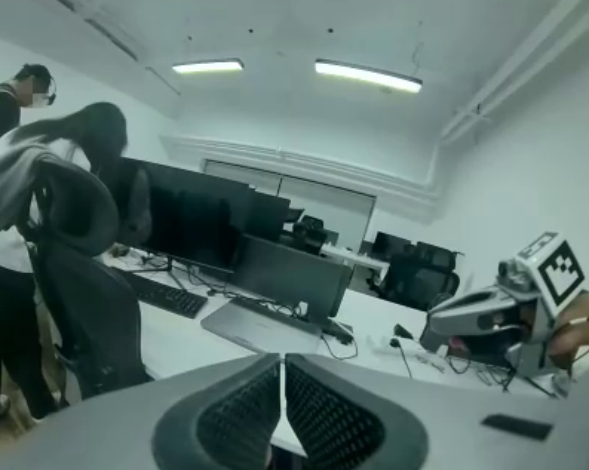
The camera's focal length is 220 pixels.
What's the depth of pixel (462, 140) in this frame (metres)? About 2.779 metres
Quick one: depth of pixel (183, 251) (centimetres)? About 82.7 centimetres
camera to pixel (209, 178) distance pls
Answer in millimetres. About 810 millimetres
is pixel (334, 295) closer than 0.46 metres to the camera No
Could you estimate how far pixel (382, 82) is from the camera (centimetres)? About 212.0 centimetres
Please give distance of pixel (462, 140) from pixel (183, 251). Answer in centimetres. About 381.4 centimetres
